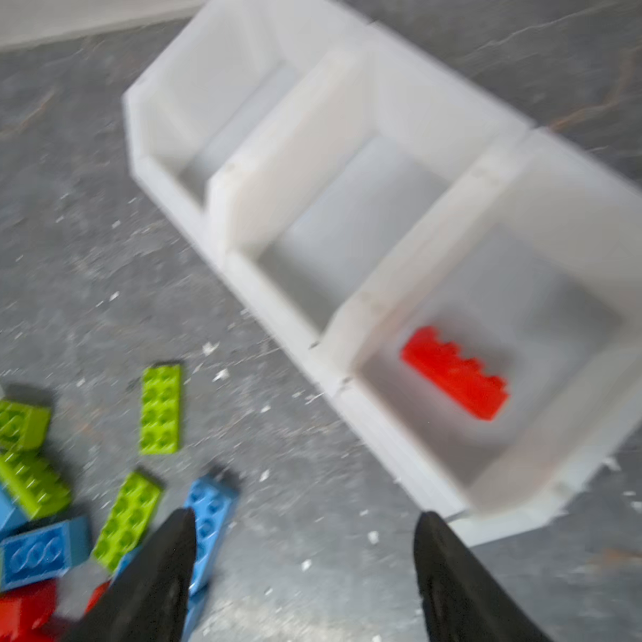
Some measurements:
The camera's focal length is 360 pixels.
In a left-right mirrored copy of the photo, which side of the narrow lime green lego located at (137,500) is the blue brick located at (40,553) on, left or right? -> Right.
In a Ken Burns effect going from the green brick located at (23,471) to the narrow lime green lego located at (137,500), does the view drift left or right? -> Right.
